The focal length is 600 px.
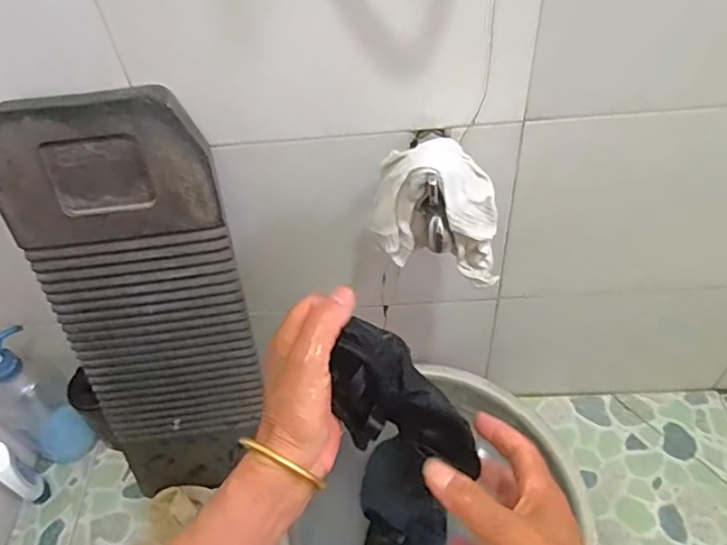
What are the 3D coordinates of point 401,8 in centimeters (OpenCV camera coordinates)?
(2.9, -20.2, 45.6)

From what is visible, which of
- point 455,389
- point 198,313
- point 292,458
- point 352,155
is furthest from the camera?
point 455,389

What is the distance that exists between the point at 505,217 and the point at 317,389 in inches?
13.44

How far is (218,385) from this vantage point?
0.702 m

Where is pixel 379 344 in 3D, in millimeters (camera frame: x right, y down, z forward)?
(10, 46, 380)

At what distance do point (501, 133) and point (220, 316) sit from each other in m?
0.341

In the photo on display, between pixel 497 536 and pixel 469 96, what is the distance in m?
0.344

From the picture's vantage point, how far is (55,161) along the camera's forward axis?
0.491 meters

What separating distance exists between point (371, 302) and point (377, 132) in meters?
0.245

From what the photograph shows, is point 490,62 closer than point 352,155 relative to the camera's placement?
Yes

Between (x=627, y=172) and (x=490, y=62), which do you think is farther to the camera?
(x=627, y=172)

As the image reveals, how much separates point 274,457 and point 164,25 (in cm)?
33.7

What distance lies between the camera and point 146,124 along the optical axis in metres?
0.483

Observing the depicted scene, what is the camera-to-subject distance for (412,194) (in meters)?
0.440

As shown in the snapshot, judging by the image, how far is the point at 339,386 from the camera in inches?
15.18

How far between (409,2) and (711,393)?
29.26 inches

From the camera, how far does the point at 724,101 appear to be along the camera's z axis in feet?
1.737

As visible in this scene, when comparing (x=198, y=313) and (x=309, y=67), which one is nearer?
(x=309, y=67)

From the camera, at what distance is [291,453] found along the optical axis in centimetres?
34.7

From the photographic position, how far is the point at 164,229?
55.3cm

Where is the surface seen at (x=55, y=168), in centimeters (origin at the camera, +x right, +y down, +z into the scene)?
(-26.0, -8.8, 49.5)

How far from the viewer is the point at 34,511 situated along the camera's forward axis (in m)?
0.814

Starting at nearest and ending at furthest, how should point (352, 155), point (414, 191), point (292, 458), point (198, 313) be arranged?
point (292, 458) < point (414, 191) < point (352, 155) < point (198, 313)
